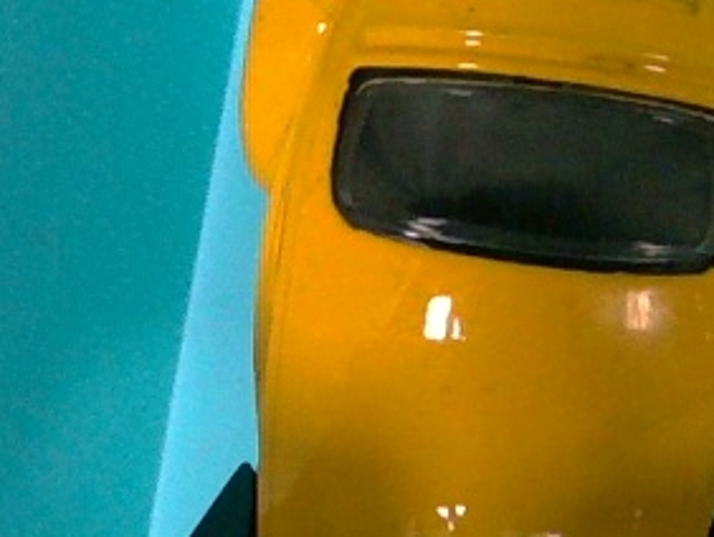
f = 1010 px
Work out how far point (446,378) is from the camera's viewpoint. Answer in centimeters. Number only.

7.1

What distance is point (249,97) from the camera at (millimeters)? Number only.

85

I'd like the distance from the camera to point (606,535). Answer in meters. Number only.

0.074

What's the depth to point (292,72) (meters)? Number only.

0.082

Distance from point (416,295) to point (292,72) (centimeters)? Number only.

2.3

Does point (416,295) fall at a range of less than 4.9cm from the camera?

no

